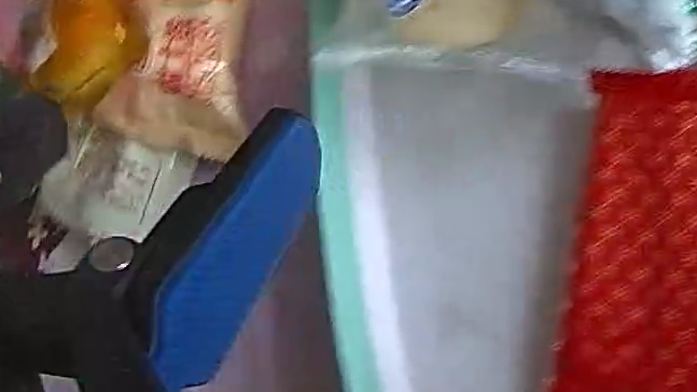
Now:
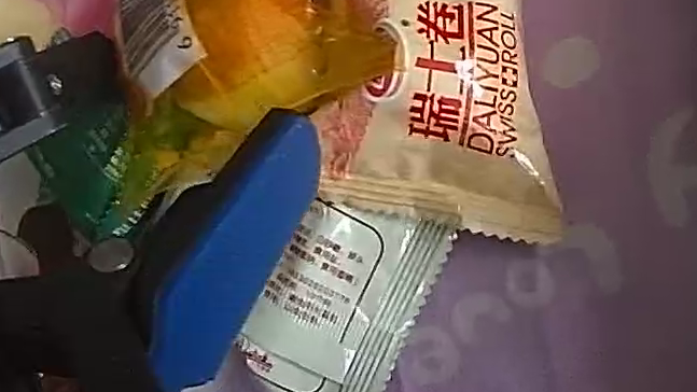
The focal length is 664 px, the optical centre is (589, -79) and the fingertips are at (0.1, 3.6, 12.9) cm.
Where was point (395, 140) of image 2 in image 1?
[157, 98]
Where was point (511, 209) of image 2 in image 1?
[219, 140]
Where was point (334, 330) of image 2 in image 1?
[136, 217]
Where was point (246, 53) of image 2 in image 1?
[79, 49]
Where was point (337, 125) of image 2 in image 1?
[124, 90]
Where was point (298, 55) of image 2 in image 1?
[107, 50]
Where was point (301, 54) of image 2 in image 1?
[108, 49]
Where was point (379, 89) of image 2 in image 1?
[140, 68]
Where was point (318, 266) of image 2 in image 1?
[126, 175]
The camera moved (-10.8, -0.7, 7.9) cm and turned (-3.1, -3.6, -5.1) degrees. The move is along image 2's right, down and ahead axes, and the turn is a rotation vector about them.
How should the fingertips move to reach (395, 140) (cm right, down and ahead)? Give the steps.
Same point in image 1: (157, 98)
Lens distortion: too large to triangulate
Estimated depth ≈ 12.9 cm
Right of the camera ≈ -4.0 cm
Down from the camera ≈ 4.6 cm
Offset = (right, down, depth) - fingertips = (-4.0, 4.6, 12.9) - (0.1, 3.6, 12.9) = (-4.1, 1.0, 0.0) cm
Is that point where the fingertips would close? maybe
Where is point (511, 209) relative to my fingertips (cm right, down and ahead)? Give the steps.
Same point in image 1: (219, 140)
Lens distortion: too large to triangulate
Estimated depth ≈ 13.4 cm
Right of the camera ≈ -1.7 cm
Down from the camera ≈ 6.3 cm
Offset = (right, down, depth) - fingertips = (-1.7, 6.3, 13.4) - (0.1, 3.6, 12.9) = (-1.8, 2.7, 0.5) cm
Is that point where the fingertips would close? no
